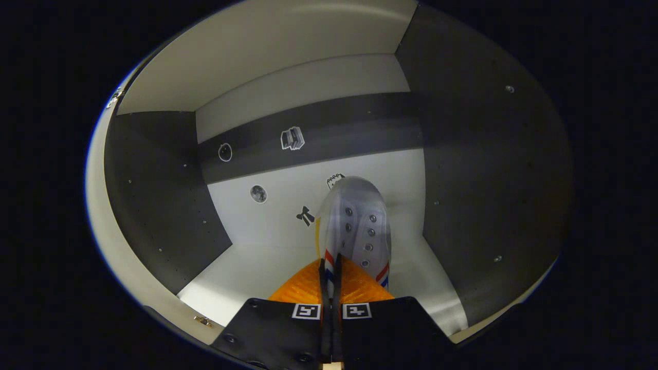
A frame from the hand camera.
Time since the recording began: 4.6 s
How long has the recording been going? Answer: 4.6 seconds
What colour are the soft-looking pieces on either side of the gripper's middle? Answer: Orange
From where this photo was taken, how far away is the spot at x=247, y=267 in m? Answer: Approx. 0.282 meters
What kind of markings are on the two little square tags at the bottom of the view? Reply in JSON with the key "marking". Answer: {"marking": "black and white blocky marker patterns"}
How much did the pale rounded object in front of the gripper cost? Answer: Can't tell from the photo
